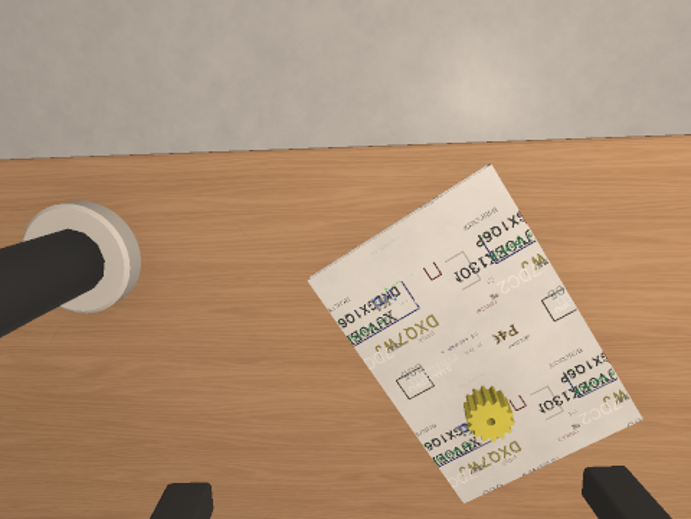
Q: How far from the camera would you say the book at <472, 329> is? Report lengths in meters.
A: 0.37 metres
Q: Which one is more distant from the lens: pixel <140, 446> or the gear at <488, 414>?
A: pixel <140, 446>
Q: Can you tell how far pixel <58, 320> is from the camera? Report lengths in meters.
A: 0.42 metres
Q: Tell me the distance from the camera to pixel <281, 71>. Report lengths in meters.
A: 1.11 metres
Q: How far is pixel <442, 384> from me, looking through this camera? Report lengths in meters.
A: 0.39 metres
